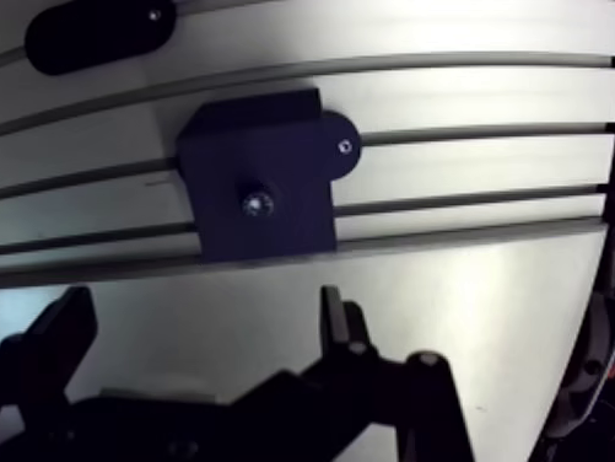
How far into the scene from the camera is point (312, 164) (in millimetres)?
233

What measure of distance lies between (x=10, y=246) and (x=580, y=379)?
545 mm

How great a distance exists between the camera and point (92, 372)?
39.7cm

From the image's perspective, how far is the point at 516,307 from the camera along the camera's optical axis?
35.9cm

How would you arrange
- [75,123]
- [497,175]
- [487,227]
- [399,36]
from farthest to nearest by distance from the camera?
[487,227], [497,175], [75,123], [399,36]

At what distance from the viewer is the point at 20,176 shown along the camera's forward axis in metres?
0.304

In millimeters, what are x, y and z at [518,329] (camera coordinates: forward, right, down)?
(371, 183, 84)

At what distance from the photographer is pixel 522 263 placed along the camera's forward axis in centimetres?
33.8

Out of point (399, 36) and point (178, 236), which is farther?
point (178, 236)

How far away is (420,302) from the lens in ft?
1.168

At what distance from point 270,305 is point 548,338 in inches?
9.81

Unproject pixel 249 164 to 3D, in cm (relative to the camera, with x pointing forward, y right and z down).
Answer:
(23.2, -2.9, -3.3)

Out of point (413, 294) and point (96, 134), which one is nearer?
point (96, 134)

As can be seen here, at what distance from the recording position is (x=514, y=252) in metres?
0.333

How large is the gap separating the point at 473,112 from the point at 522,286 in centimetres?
15.0

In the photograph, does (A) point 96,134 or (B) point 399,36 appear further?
(A) point 96,134

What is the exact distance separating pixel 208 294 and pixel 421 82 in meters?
0.215

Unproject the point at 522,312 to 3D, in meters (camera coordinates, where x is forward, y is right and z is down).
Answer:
(0.362, 0.181, 0.067)

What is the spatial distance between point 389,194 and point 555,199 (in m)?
0.132

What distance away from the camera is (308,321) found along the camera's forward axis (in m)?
0.366

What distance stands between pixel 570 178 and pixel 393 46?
16.8 cm

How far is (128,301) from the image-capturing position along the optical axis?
1.148 feet

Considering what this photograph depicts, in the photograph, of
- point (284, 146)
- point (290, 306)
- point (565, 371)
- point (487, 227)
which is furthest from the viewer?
point (565, 371)
